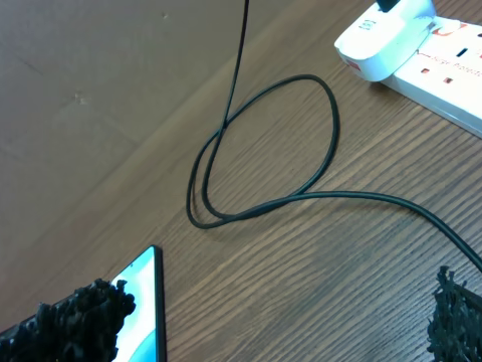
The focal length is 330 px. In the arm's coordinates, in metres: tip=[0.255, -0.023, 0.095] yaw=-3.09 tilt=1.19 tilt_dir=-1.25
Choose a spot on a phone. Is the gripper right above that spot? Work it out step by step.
Phone: pixel (142, 333)
Where the gripper would land: (401, 360)
Offset right in the picture: about -0.218 m
Offset up in the picture: about 0.039 m
Picture right, in the arm's axes = (cos(yaw), sin(yaw)) = (cos(-3.09), sin(-3.09)) = (-0.999, -0.052)
Picture up, in the arm's axes = (-sin(yaw), cos(yaw)) = (0.052, -0.999)
Move = offset right * picture right + offset up * picture up = -0.218 * (-0.999, -0.052) + 0.039 * (0.052, -0.999) = (0.220, -0.028) m
New position = tip + move = (0.255, -0.023) + (0.220, -0.028) = (0.475, -0.051) m
Distance to move = sqrt(0.220^2 + (-0.028)^2) = 0.222 m
Lined up (within 0.02 m)? 0.222 >= 0.02, so no
